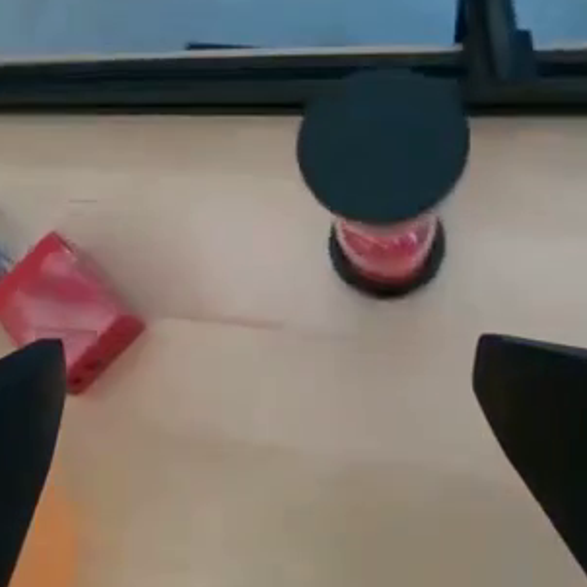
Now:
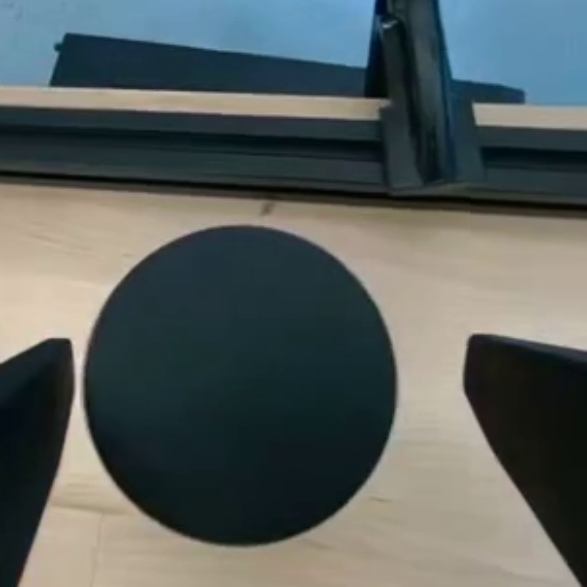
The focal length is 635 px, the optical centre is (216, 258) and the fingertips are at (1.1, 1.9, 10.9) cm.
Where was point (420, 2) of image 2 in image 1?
out of view
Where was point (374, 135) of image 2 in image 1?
[457, 62]
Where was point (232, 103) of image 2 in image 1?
[342, 50]
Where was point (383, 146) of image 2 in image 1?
[465, 70]
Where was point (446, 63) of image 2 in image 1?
[509, 6]
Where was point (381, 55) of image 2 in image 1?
[464, 11]
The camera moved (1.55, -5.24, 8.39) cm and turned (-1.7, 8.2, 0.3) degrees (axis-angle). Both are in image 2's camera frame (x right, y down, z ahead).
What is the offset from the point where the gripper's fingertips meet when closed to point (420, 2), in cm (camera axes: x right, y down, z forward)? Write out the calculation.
Match in image 1: out of view, so can't triangulate
Depth ≈ 16.7 cm
Right of the camera = (x − centre x) × depth ÷ focal length = (420 − 216) × 16.7 ÷ 635 = 5.4 cm
Down from the camera = (y − centre y) × depth ÷ focal length = (2 − 258) × 16.7 ÷ 635 = -6.7 cm
From the fingertips = (right, down, depth) − fingertips = (5.4, -6.7, 16.7) − (1.1, 1.9, 10.9) = (4.3, -8.6, 5.8) cm
Between the fingers? no
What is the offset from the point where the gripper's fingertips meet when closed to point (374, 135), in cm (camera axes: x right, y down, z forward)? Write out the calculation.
Match in image 1: (457, 62)
Lens distortion: small
Without the rotation = (457, 62) rotated by (1.7, -8.2, -0.3) degrees = (358, 49)
Parallax in y = 49 − 135 = -86 px
Pixels from centre = 49 − 258 = -209 px
Depth = (focal length × move down − pixels from centre × move ahead) ÷ parallax = (635 × (-5.24) − (-209) × 8.39) ÷ (-86) = (-3327.4 − (-1753.51)) ÷ (-86) = -1573.89 ÷ (-86) = 18.3 cm
Right of the camera = (x − centre x) × depth ÷ focal length = (374 − 216) × 18.3 ÷ 635 = 4.6 cm
Down from the camera = (y − centre y) × depth ÷ focal length = (135 − 258) × 18.3 ÷ 635 = -3.5 cm
From the fingertips = (right, down, depth) − fingertips = (4.6, -3.5, 18.3) − (1.1, 1.9, 10.9) = (3.5, -5.4, 7.4) cm
Between the fingers? no
